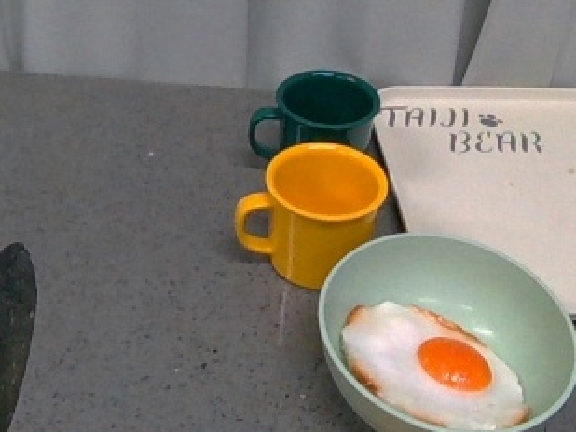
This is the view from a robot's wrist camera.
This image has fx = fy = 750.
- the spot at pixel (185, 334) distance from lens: 44.8 cm
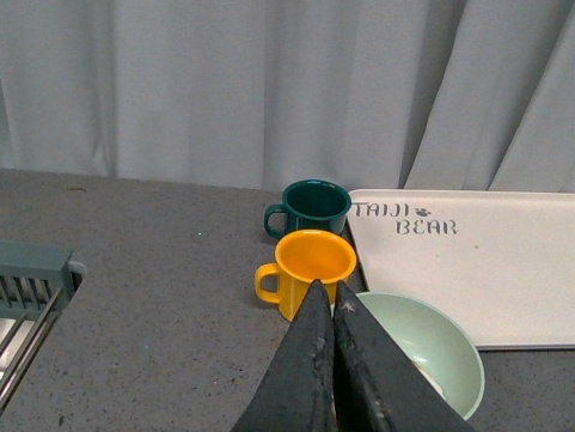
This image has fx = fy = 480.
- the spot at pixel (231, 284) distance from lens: 50.8 cm
